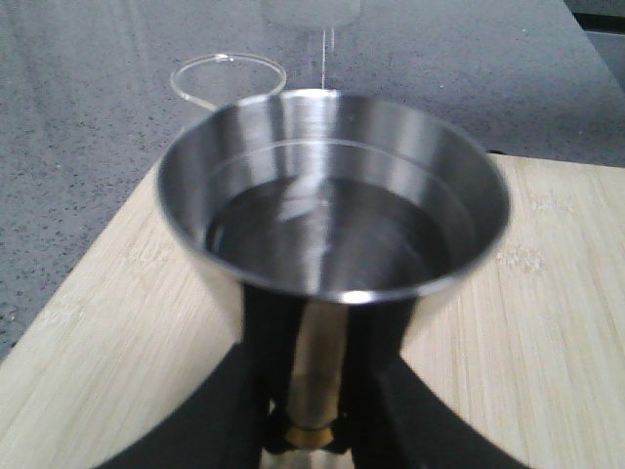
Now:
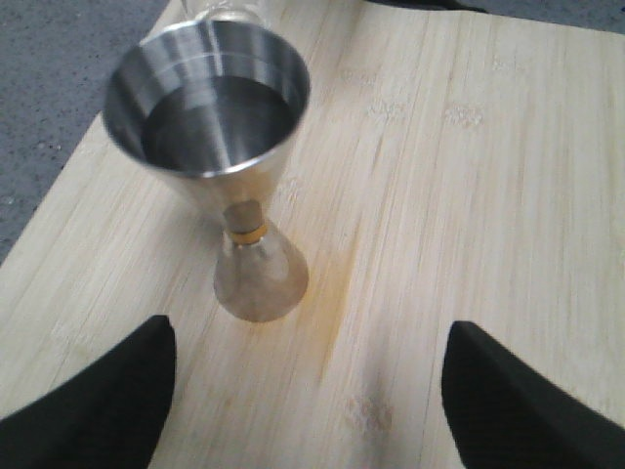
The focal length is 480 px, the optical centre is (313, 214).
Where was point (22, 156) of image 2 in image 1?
out of view
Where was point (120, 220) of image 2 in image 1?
[90, 419]
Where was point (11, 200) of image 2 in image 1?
out of view
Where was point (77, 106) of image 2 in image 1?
[43, 264]
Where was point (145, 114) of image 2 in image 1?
moved
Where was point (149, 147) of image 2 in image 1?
moved
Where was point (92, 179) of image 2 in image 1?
[54, 359]
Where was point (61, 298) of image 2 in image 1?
out of view
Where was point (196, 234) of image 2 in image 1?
hidden
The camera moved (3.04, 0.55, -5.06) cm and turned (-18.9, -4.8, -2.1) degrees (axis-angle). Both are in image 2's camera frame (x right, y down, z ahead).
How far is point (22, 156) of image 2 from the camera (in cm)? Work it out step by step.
Match in image 1: out of view, so can't triangulate
Depth ≈ 26.5 cm
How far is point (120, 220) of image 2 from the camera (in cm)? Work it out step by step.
Match in image 1: (90, 419)
Lens distortion: small
With the camera's turn undone = (90, 419) rotated by (18.9, 4.8, 2.1) degrees = (148, 239)
Parallax in x = 148 − 120 = 28 px
Pixels from centre = 148 − 313 = -165 px
Depth = (focal length × move right − pixels from centre × move ahead) / parallax = (480 × 3.04 − (-165) × (-5.06)) / 28 = (1459.2 − 834.9) / 28 = 624.3 / 28 = 22.3 cm
